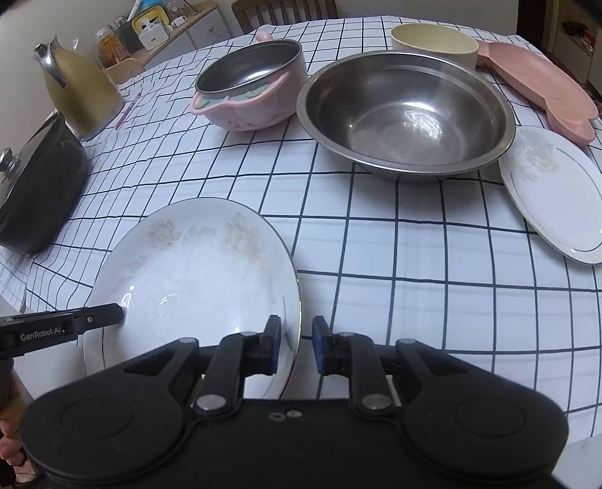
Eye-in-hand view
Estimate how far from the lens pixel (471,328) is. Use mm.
I'd estimate 156 millimeters.
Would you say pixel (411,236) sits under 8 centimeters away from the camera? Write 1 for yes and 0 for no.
0
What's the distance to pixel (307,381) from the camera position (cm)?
I'd estimate 17.0 centimeters.
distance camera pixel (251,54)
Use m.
Roughly 0.282 meters from the viewpoint.
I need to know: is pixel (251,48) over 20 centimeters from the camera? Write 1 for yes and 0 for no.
1
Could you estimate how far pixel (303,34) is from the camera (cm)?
Estimated at 41.2 centimeters.
